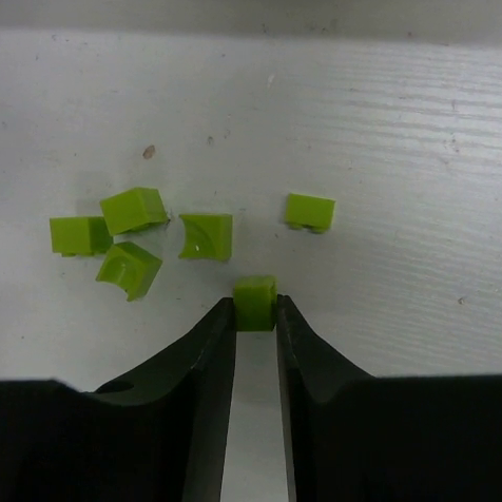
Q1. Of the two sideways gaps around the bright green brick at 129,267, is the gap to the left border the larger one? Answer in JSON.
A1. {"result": "no"}

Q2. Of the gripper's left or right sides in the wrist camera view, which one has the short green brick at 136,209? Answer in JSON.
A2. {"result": "left"}

